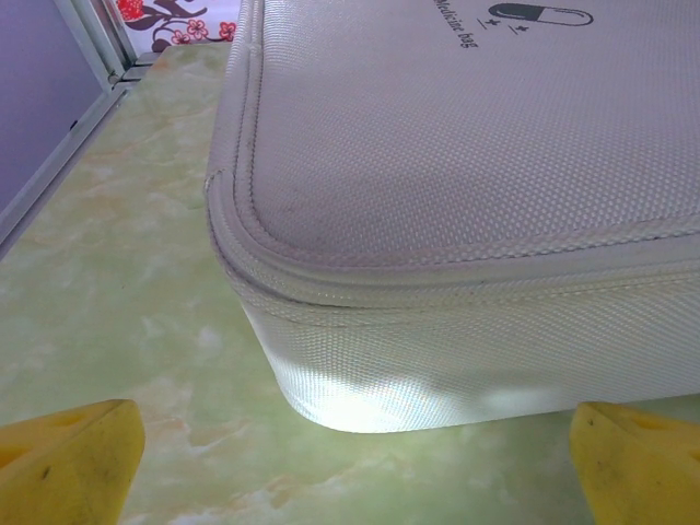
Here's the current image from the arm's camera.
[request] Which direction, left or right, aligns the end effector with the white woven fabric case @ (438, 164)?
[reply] right
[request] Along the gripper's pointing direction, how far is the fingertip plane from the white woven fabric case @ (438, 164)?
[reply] approximately 4.4 cm
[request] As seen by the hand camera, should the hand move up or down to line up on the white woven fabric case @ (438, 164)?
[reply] up
